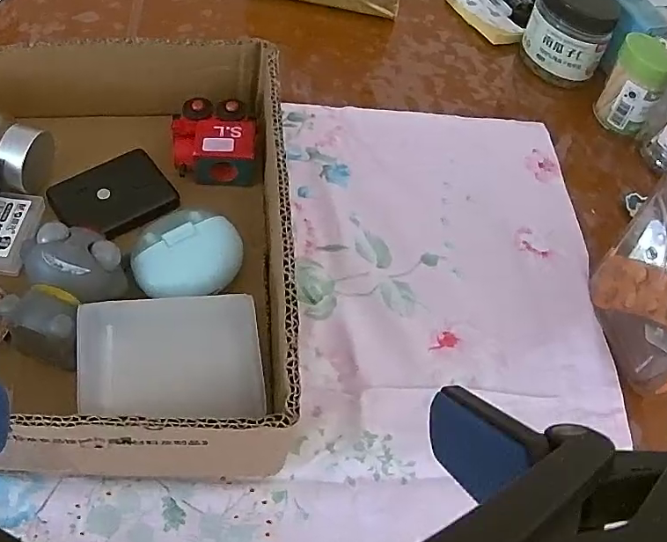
Checking the pink floral cloth near (447, 248) against the translucent white box near (170, 354), the farther from the camera turns out to be the pink floral cloth.
The Euclidean distance from the translucent white box near (170, 354) to pixel (243, 326) measures 3.5 cm.
The picture puts the light-blue round case near (187, 257) at a depth of 32.6 cm.
The distance from the camera to the black flat case near (113, 191) is 36.4 cm.
